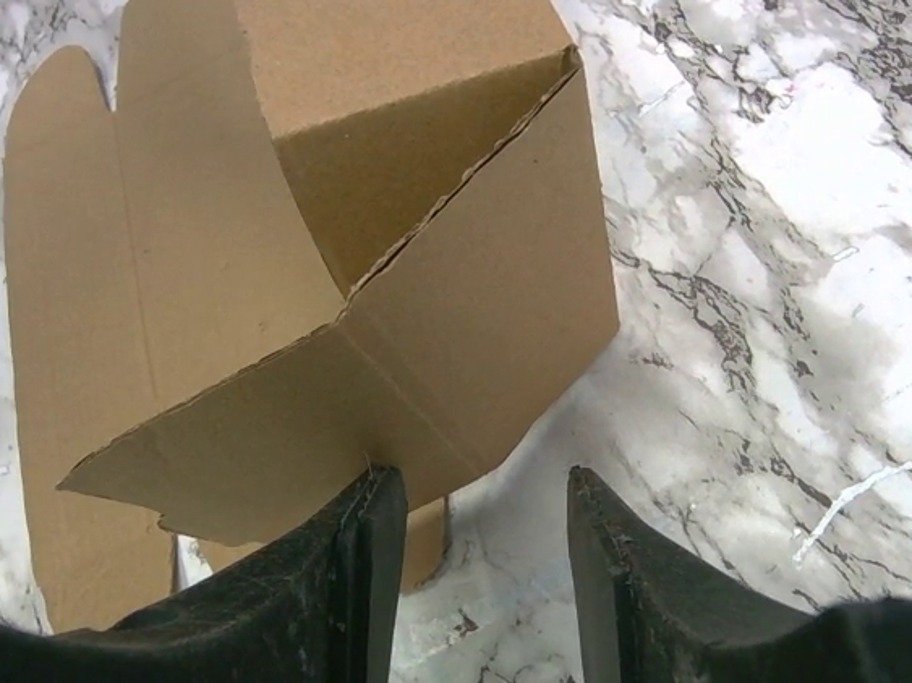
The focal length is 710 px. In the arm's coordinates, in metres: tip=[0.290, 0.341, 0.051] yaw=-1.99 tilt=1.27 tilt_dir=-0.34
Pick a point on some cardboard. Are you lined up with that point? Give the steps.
Cardboard: pixel (310, 279)
Spot straight below the gripper: (521, 517)
Error right in the image ≈ -0.066 m
Error up in the image ≈ 0.078 m
Image right, in the arm's axes = (cos(yaw), sin(yaw)) = (cos(-1.99), sin(-1.99)) = (-0.407, -0.913)
Image up, in the arm's axes = (-sin(yaw), cos(yaw)) = (0.913, -0.407)
Move = error right × image right + error up × image up = -0.066 × (-0.407, -0.913) + 0.078 × (0.913, -0.407) = (0.098, 0.029) m
Goal = tip + move = (0.290, 0.341) + (0.098, 0.029) = (0.388, 0.370) m
Distance to move = √(0.098² + 0.029²) = 0.102 m
Lined up (within 0.02 m)? 0.102 ≥ 0.02, so no
